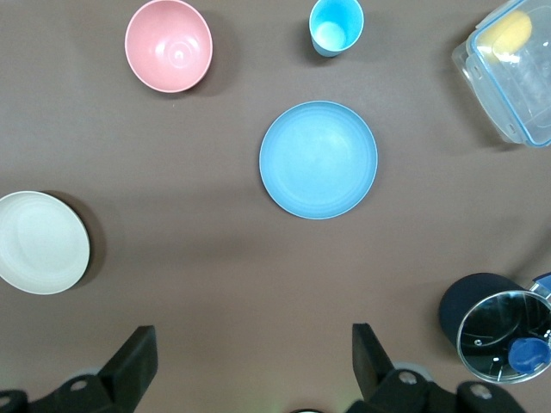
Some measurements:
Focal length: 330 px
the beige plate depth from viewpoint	61.8 centimeters
